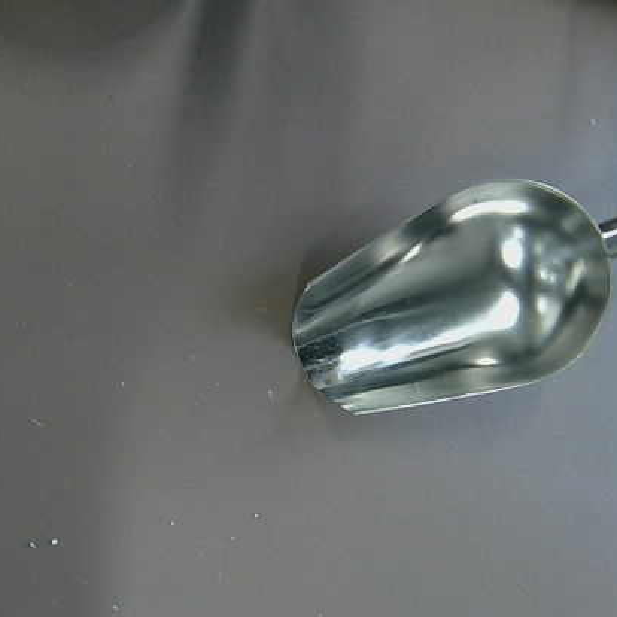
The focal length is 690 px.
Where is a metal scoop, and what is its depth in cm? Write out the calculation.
Pixel: (455, 295)
Endpoints: (482, 185), (527, 381)
Span in the image = sqrt((527 - 482)^2 + (381 - 185)^2) = 201 px
Actual span ≈ 9.7 cm
Depth = focal length * actual span / span in the image = 690 * 9.7 / 201 = 33.3 cm
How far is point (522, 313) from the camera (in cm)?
33.5
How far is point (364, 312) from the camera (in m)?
0.34
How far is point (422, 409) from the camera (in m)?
0.36
